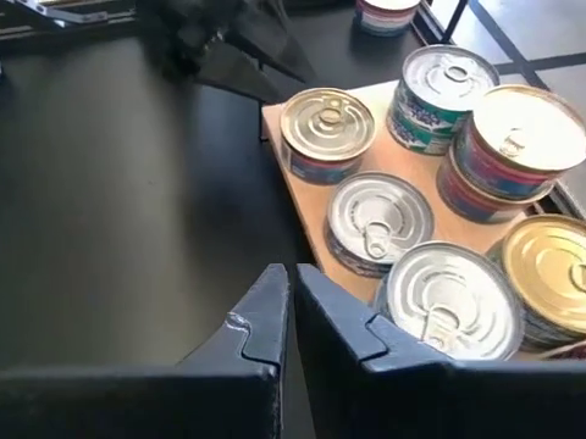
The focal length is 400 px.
Question: does the camera sit more than 10 centimetres from pixel [487, 99]
Answer yes or no.
Answer: Yes

Question: Is pixel [487, 64] less than 30 centimetres out from the lens? Answer yes or no.
Answer: No

Question: am i right that pixel [283, 228] is further from camera than pixel [291, 335]
Answer yes or no.
Answer: Yes

Question: What is the Euclidean distance between pixel [291, 335] and pixel [518, 65]? Round it.
Answer: Pixel [291, 335] and pixel [518, 65] are 192 centimetres apart.

Question: does pixel [142, 311] sit further than 20 centimetres away from the lens
Answer yes or no.
Answer: Yes

Question: Roughly how far is pixel [487, 99] from pixel [142, 311] in the actual scene? Round it.
Answer: Measured point to point, pixel [487, 99] and pixel [142, 311] are 34 centimetres apart.

Question: In three-dimensional space, how far apart are pixel [283, 228] and pixel [487, 64]? Round it.
Answer: As the crow flies, pixel [283, 228] to pixel [487, 64] is 24 centimetres.

Question: At what distance from the camera does pixel [235, 74] appear? Round it.
Answer: In this image, the depth of pixel [235, 74] is roughly 34 centimetres.

